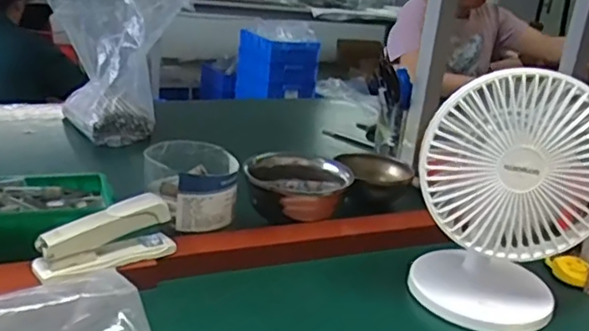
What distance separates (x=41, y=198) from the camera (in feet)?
2.041

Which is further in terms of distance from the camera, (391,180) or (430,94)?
(430,94)

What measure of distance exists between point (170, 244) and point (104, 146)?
0.404 m

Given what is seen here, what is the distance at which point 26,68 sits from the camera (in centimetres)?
218.5

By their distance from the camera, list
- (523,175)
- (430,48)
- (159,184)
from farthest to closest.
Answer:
(430,48), (159,184), (523,175)

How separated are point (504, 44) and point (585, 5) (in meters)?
0.930

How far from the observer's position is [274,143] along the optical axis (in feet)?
4.734

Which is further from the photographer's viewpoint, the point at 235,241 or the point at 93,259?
the point at 235,241

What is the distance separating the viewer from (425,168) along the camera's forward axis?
0.539 metres

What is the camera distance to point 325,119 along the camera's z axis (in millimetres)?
1381

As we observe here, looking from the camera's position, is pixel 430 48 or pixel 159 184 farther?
pixel 430 48

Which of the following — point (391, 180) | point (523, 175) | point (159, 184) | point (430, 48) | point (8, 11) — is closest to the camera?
point (523, 175)

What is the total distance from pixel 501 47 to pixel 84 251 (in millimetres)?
1774

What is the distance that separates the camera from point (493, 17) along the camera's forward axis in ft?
6.228

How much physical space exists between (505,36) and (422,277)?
1.572m

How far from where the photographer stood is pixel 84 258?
0.536m

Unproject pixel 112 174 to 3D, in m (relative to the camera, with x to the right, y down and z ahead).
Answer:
(-0.285, 0.014, 0.952)

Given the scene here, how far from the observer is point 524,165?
0.524 m

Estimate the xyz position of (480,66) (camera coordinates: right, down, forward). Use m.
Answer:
(0.583, -0.310, 1.902)

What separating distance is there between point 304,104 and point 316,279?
879 millimetres

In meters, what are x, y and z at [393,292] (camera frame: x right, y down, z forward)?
(0.099, 0.126, 0.606)

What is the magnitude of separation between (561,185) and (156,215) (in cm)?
36.7

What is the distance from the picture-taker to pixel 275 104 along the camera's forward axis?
1442mm
